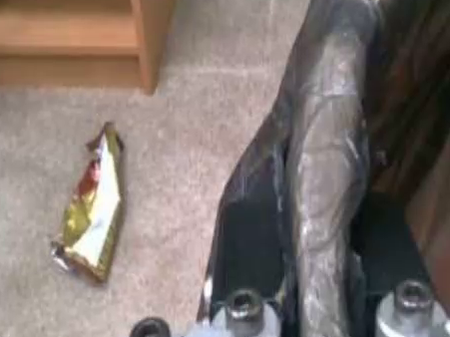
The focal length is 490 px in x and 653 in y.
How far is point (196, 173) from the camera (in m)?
0.721
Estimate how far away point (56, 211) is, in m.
0.674
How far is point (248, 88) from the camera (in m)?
0.845
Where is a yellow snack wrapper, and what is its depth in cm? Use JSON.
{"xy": [94, 210], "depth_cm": 65.1}
